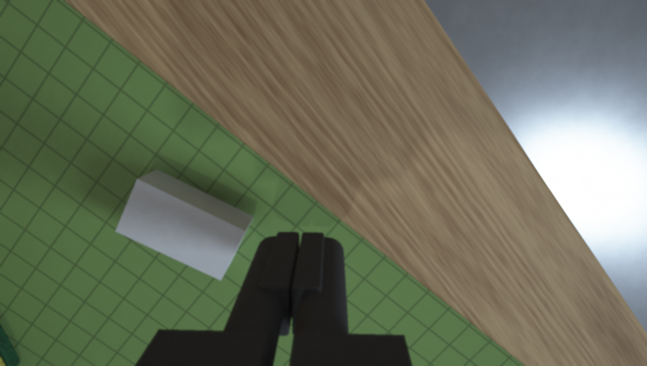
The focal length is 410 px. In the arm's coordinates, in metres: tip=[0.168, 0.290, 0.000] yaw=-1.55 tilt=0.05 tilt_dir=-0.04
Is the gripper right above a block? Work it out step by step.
Block: pixel (184, 223)
Spot straight below the gripper: (304, 229)
Error right in the picture ≈ -0.042 m
Error up in the picture ≈ 0.007 m
Picture right, in the arm's axes = (cos(yaw), sin(yaw)) = (cos(-1.55), sin(-1.55)) = (0.021, -1.000)
Picture up, in the arm's axes = (-sin(yaw), cos(yaw)) = (1.000, 0.021)
Move = error right × picture right + error up × picture up = -0.042 × (0.021, -1.000) + 0.007 × (1.000, 0.021) = (0.006, 0.042) m
Target = tip + move = (0.168, 0.290) + (0.006, 0.042) = (0.174, 0.332) m
Length of the move = √(0.006² + 0.042²) = 0.042 m
Lined up (within 0.02 m)? 0.042 ≥ 0.02, so no
